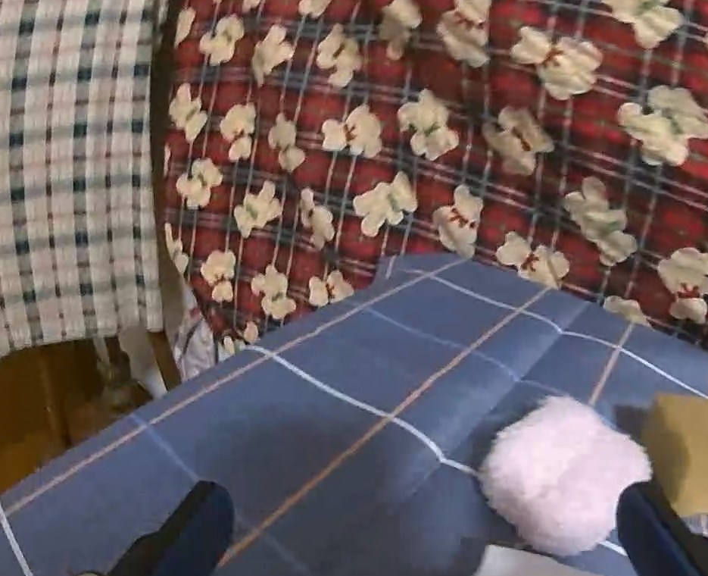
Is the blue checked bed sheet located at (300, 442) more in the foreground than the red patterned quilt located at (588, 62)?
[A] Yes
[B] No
A
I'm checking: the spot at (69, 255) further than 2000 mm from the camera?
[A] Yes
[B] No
B
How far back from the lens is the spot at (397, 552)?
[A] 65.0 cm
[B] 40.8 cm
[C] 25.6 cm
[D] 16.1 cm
D
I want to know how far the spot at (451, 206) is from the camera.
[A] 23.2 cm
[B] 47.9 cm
B
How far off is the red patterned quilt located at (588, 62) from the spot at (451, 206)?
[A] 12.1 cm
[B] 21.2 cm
B
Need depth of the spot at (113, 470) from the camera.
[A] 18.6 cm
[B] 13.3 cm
A
